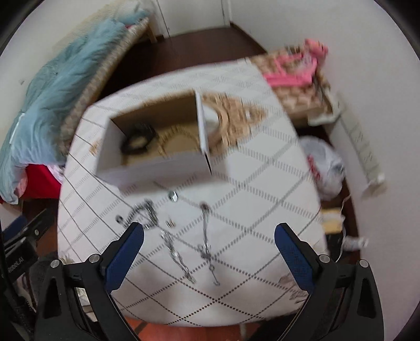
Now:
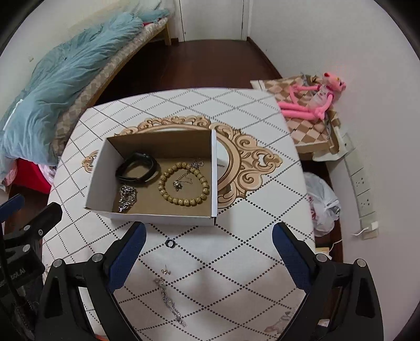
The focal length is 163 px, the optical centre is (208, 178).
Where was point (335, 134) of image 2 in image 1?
[325, 96]
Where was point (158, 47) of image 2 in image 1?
[144, 46]
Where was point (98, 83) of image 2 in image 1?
[94, 86]
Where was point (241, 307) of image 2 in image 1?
[249, 254]
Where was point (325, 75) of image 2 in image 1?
[306, 41]
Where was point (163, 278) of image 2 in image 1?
[168, 232]
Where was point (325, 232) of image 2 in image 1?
[333, 194]
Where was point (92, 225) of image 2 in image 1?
[102, 198]
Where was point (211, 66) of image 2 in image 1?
[199, 55]
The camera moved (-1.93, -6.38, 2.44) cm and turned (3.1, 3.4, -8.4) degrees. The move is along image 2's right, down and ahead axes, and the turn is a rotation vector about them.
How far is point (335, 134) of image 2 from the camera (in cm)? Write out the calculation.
In image 1: (325, 96)
Lens distortion: too large to triangulate
Depth by eye ≈ 53.5 cm
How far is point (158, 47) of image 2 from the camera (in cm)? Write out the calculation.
In image 1: (144, 46)
Lens distortion: too large to triangulate
Depth by eye ≈ 159.3 cm
